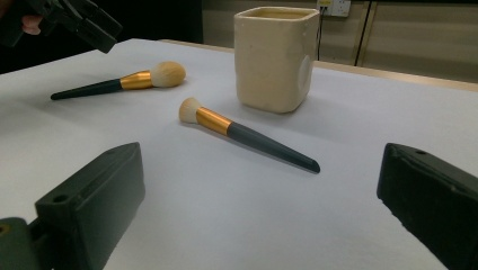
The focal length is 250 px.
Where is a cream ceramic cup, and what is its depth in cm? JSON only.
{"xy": [274, 30], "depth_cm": 24.4}
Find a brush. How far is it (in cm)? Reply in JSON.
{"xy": [194, 115], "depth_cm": 27.7}
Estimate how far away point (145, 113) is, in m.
0.315
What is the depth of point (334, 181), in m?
0.205
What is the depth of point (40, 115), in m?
0.320
